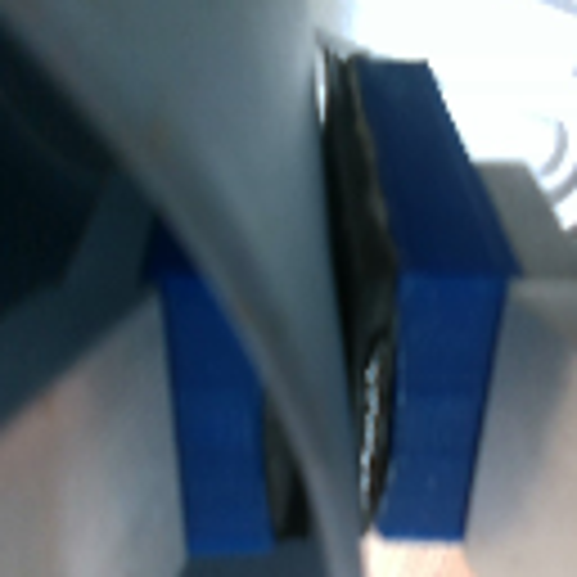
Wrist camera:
the depth at the surface at x=376, y=24?
24 cm.
the surface at x=466, y=56 further than 30 cm from cam
No.
the depth at the surface at x=498, y=87?
24 cm.
Could you check if the surface at x=475, y=96 is closer to the camera than 19 cm?
No.
If I'm looking through this camera, how far away is the surface at x=416, y=47?
24 cm.
Work out how far the surface at x=376, y=24 is from the surface at x=498, y=87.
6 cm.
What's the distance from my viewpoint to the surface at x=471, y=123?
25 cm.
